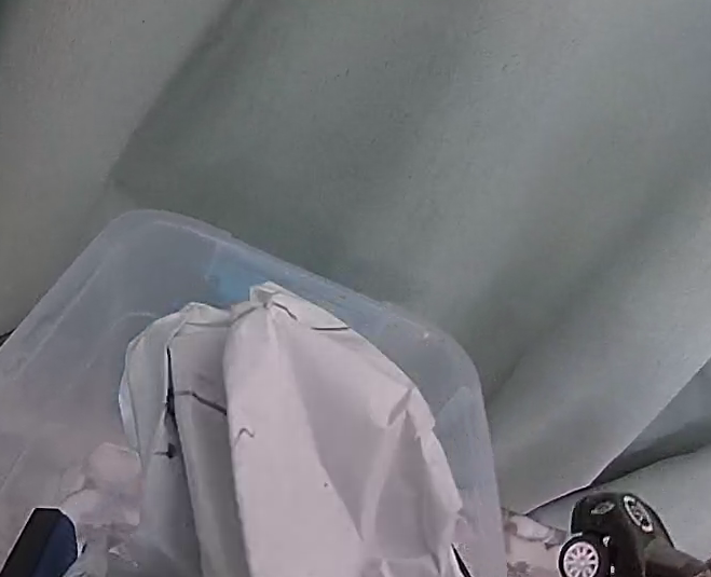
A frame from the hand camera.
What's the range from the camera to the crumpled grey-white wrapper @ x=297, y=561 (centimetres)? 8.0 cm
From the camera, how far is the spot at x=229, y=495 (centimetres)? 8.5 cm
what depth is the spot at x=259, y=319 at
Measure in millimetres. 95 mm
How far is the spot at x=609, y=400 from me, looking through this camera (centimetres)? 39.5 cm
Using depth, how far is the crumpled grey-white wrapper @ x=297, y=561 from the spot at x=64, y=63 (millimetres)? 272 mm
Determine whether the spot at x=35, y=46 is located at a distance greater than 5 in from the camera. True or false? true
